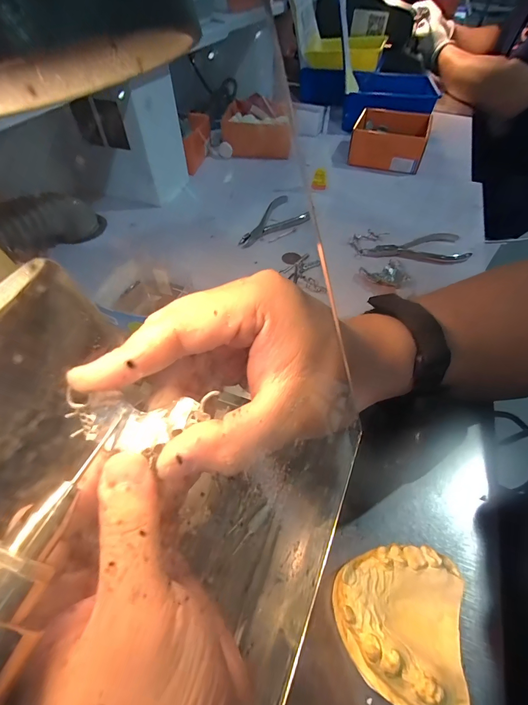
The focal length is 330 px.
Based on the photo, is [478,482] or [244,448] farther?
[478,482]

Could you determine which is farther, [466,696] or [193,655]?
[466,696]

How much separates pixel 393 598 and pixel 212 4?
767 mm

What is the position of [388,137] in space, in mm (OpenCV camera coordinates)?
(198, -341, 525)

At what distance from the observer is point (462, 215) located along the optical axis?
469 millimetres

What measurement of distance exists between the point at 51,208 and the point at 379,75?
74.3cm

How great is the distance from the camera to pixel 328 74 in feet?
2.496

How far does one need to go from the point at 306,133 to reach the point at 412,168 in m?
0.238

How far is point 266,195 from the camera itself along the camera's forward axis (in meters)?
0.496

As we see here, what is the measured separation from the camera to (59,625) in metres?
0.113

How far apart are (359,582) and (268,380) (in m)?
0.127

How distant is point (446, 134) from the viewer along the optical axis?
2.215 ft

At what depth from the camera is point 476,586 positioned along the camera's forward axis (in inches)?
7.88

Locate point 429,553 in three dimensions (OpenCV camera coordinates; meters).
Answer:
(0.093, 0.112, 0.185)

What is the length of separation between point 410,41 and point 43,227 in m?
1.014

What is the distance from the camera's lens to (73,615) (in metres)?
0.116

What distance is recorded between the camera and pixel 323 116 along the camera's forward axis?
0.670 m

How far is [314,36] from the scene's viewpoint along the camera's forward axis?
844 mm

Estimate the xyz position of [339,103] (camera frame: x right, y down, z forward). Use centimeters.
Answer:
(18.1, -59.5, 79.3)

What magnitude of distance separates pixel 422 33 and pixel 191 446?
1.240m

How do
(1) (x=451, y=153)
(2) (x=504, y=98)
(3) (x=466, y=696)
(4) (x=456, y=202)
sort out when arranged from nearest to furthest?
(3) (x=466, y=696) < (4) (x=456, y=202) < (1) (x=451, y=153) < (2) (x=504, y=98)

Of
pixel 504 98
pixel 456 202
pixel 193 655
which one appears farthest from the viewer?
pixel 504 98

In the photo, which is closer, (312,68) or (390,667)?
(390,667)
